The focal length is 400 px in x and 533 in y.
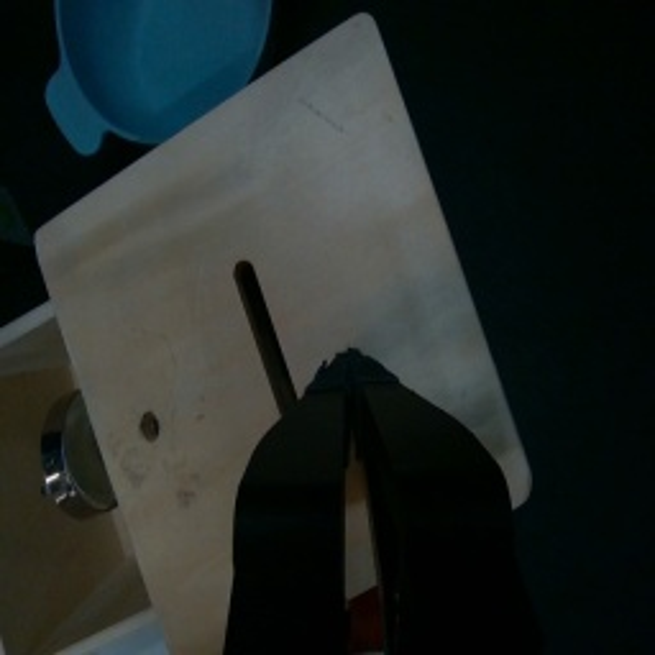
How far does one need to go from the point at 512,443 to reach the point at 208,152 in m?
0.134

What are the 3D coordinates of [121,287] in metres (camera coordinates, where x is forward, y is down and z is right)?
(0.150, -0.011, -0.077)

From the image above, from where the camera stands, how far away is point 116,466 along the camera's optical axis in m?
0.151

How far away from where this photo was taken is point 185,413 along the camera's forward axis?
14.8cm

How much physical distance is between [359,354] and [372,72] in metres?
0.074

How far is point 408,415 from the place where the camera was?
3.74 inches

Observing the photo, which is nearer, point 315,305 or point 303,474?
point 303,474

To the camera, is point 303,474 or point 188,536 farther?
point 188,536

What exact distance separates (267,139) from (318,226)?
0.099 ft

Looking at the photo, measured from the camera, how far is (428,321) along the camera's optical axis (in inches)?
5.50

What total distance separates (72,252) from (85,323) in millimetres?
21

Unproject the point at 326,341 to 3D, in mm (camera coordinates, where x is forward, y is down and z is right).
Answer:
(143, 4, 0)

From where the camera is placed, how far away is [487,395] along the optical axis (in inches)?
5.44

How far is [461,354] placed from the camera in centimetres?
13.9

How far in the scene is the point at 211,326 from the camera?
147 millimetres

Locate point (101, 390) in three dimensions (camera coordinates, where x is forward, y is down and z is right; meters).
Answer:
(0.152, 0.018, -0.085)

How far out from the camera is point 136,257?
150 millimetres

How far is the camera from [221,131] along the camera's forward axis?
14.6cm

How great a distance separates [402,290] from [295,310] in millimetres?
38

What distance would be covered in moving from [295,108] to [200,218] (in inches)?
1.79
